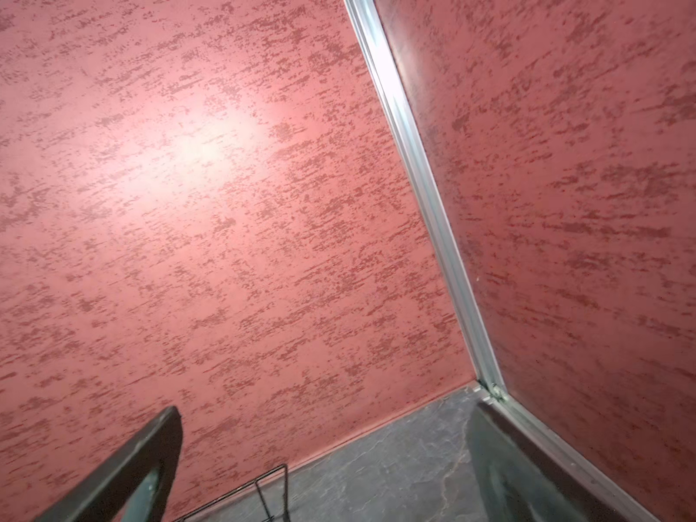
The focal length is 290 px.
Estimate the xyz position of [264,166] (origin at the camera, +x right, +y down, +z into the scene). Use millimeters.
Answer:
(-153, -160, 517)

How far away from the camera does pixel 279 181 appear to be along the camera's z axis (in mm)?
526

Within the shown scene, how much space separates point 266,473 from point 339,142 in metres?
0.62

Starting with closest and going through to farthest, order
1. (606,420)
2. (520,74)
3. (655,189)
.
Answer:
1. (655,189)
2. (520,74)
3. (606,420)

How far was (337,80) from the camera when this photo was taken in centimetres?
52.7

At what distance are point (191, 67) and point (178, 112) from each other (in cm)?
7.4

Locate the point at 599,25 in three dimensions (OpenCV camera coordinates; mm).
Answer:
(183, -161, 229)

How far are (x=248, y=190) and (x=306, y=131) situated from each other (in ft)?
0.48

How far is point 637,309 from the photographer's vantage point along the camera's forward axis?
0.30 meters

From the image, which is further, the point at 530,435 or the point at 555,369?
the point at 530,435

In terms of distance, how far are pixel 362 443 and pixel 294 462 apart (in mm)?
152

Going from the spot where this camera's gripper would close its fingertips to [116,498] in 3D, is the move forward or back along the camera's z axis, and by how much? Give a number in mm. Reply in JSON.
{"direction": "back", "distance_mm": 33}

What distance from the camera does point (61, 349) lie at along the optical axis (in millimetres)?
489

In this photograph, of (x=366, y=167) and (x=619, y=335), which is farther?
(x=366, y=167)

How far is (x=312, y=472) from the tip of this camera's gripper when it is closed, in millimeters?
561

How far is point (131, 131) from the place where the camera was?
0.46 meters

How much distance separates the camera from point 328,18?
0.51 metres

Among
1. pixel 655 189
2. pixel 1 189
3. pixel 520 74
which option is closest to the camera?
pixel 655 189

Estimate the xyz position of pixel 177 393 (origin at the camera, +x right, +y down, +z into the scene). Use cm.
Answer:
(-32.9, 23.6, 53.7)

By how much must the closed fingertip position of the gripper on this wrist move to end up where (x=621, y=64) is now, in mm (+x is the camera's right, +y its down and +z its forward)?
(204, -181, 132)

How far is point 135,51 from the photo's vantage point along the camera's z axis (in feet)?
1.47

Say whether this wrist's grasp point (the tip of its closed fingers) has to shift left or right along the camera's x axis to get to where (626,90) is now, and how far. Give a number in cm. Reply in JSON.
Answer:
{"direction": "right", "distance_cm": 21.1}

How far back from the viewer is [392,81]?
0.52 m

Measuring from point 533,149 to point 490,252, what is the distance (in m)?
0.18

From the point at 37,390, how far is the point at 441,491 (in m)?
0.71

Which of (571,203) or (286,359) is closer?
(571,203)

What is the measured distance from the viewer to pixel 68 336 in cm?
48.8
